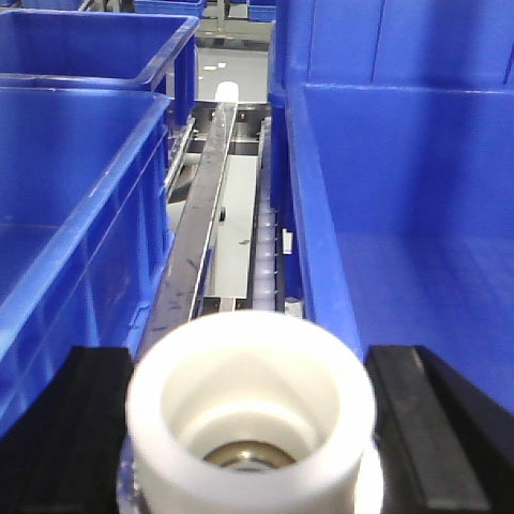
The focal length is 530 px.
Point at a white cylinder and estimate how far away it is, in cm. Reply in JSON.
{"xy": [267, 379], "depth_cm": 10.7}
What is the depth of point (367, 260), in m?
0.537
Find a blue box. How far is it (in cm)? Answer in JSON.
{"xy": [36, 232], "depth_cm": 55.7}
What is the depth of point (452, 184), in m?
0.548
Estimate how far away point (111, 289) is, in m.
0.361
